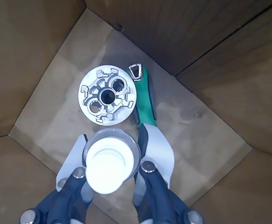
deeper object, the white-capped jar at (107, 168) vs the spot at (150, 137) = spot at (150, 137)
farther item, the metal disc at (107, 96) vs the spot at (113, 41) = spot at (113, 41)
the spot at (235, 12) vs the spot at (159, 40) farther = spot at (159, 40)
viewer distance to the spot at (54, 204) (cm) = 6.1
